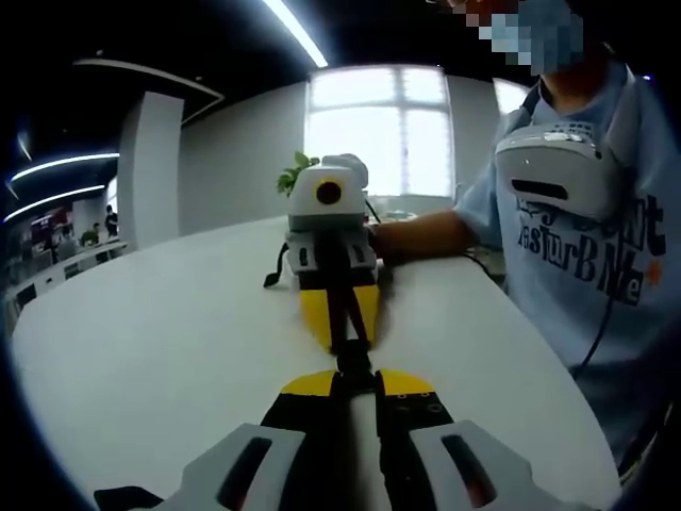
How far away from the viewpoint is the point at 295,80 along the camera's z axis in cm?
209.8

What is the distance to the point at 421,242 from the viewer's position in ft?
1.177

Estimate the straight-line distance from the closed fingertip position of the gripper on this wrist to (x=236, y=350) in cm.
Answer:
8.9

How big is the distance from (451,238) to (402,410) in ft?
1.132

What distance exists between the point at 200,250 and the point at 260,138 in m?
2.504

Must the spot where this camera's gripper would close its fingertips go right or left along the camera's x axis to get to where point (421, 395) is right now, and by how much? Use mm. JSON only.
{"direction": "right", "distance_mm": 33}

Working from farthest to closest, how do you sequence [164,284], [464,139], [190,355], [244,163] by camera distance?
[244,163] > [464,139] > [164,284] > [190,355]

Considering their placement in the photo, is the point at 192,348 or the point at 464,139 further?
the point at 464,139

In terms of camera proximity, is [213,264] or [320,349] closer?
[320,349]

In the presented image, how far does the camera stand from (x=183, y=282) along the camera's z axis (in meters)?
0.286

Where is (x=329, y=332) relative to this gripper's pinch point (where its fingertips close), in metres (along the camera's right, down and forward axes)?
(-0.012, -0.002, 0.032)

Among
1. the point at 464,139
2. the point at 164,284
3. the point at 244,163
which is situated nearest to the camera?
the point at 164,284

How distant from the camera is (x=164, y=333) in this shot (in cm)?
15.3

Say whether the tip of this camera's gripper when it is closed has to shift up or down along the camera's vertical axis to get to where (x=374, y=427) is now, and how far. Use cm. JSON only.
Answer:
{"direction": "down", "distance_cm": 3.0}

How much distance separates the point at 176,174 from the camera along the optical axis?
6.700ft

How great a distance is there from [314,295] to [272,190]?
264.9cm

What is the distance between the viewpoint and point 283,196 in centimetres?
249.2

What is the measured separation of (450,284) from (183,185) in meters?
3.883

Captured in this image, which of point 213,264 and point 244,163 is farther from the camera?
point 244,163

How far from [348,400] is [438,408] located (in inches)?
2.17

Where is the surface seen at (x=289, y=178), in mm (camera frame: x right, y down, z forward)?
(-298, -432, 1039)

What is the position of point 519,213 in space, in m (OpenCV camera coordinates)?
(0.189, -0.057, 0.194)

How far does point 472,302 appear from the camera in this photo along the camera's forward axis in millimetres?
215

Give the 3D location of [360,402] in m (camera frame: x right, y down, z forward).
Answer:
(0.006, 0.074, 0.106)

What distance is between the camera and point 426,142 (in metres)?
2.036

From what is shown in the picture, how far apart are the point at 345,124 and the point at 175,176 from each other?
2.200 metres

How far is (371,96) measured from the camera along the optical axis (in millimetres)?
2003
